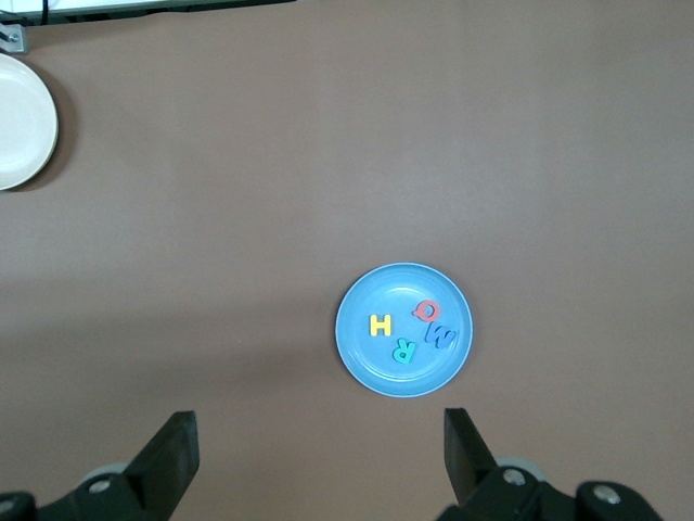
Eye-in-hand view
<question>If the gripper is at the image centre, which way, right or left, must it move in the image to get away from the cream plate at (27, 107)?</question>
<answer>right</answer>
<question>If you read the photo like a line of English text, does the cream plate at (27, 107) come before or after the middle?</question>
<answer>before</answer>
